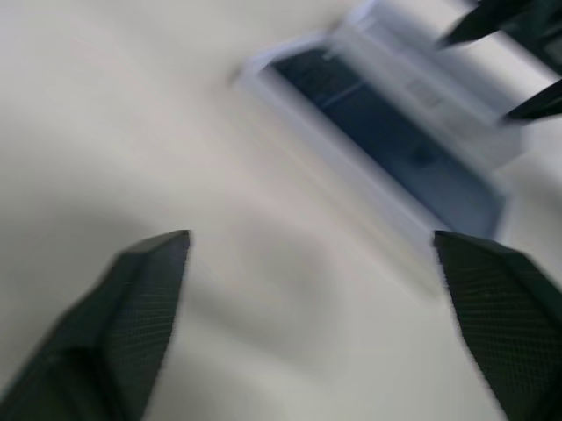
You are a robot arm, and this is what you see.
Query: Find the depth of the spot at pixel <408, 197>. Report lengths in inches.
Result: Around 7.6 in.
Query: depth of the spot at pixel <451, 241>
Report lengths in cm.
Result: Around 9.1 cm.
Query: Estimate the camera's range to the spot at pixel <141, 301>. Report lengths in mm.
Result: Its depth is about 67 mm.
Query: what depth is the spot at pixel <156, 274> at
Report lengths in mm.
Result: Estimated at 75 mm.
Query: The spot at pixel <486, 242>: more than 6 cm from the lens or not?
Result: Yes
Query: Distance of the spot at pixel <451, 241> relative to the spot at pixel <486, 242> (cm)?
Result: Roughly 1.0 cm in a straight line.
